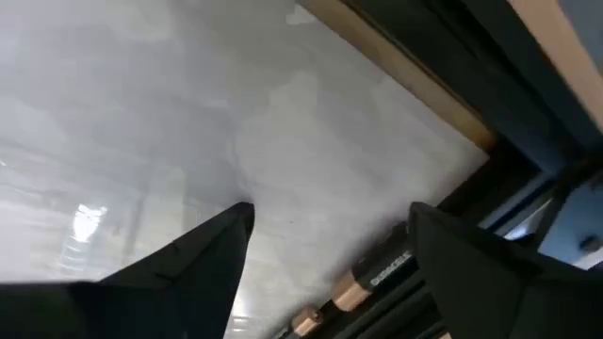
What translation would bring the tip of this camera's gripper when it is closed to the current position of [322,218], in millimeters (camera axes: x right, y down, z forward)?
(-2, 1, 15)

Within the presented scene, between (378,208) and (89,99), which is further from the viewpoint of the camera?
(378,208)

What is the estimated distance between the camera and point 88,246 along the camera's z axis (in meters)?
0.107

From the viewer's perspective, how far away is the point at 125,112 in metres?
0.082

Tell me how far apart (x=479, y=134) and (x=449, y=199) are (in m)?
0.030

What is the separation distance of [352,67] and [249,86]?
30 mm

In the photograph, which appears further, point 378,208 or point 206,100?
point 378,208

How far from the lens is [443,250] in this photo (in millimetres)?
85

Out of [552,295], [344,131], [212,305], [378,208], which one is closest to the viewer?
[552,295]

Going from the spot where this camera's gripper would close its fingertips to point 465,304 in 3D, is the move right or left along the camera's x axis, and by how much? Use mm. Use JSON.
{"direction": "right", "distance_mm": 31}

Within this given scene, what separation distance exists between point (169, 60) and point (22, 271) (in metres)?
0.096

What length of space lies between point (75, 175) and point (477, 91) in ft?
0.380

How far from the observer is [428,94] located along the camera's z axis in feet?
0.319

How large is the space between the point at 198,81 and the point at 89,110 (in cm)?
2.9

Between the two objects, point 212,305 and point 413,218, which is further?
point 413,218

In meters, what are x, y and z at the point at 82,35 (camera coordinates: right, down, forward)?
(-0.049, -0.031, 0.069)

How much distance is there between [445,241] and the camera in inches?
3.31

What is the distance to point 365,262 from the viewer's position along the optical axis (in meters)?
0.138

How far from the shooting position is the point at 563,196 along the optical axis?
10.7 centimetres

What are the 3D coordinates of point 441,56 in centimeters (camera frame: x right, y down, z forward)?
(3.4, -2.8, 7.5)

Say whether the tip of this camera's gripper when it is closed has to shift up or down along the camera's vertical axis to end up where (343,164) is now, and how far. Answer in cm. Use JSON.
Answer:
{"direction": "up", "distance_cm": 2.1}

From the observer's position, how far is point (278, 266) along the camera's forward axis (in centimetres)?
13.8

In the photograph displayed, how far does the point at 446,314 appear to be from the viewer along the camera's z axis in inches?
3.37

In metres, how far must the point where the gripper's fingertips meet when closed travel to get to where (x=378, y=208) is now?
0.028

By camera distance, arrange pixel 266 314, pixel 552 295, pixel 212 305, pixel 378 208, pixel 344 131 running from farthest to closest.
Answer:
pixel 266 314, pixel 378 208, pixel 344 131, pixel 212 305, pixel 552 295

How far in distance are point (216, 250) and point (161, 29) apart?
0.177ft

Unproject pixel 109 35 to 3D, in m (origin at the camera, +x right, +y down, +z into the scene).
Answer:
(-0.044, -0.031, 0.070)
